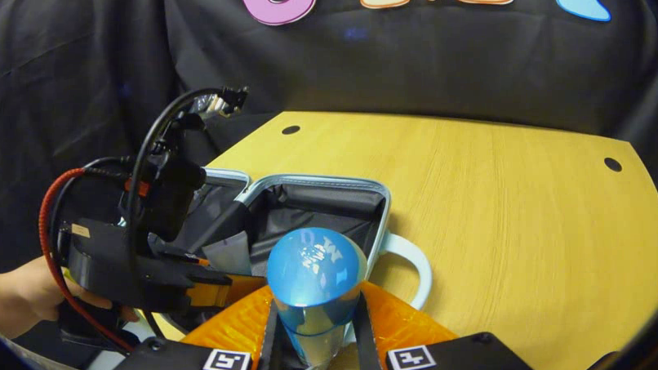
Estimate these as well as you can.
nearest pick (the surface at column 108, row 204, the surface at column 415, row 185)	The surface at column 415, row 185.
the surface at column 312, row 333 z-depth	0.108 m.
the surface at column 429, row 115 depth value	0.688 m.
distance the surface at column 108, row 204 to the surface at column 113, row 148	0.302 m.
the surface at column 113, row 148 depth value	0.738 m.
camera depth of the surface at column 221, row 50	0.756 m.
